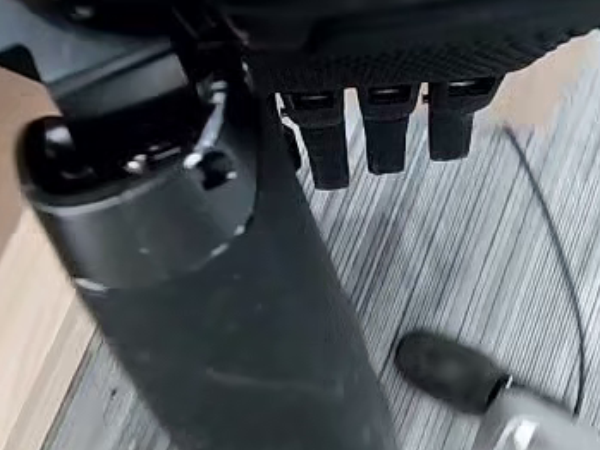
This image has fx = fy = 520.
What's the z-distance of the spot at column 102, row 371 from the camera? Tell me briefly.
62.9 centimeters from the camera.

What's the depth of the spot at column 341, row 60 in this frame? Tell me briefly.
Close to 6.6 centimeters.

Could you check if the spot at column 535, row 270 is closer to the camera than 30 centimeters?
No.

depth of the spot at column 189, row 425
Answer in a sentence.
It's 9.0 centimeters away.

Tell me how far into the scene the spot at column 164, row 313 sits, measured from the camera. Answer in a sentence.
It's roughly 7.6 centimeters from the lens.

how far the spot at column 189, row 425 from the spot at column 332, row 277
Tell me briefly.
Roughly 3.6 centimeters.

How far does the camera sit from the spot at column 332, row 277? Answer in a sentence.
It's 9.7 centimeters away.

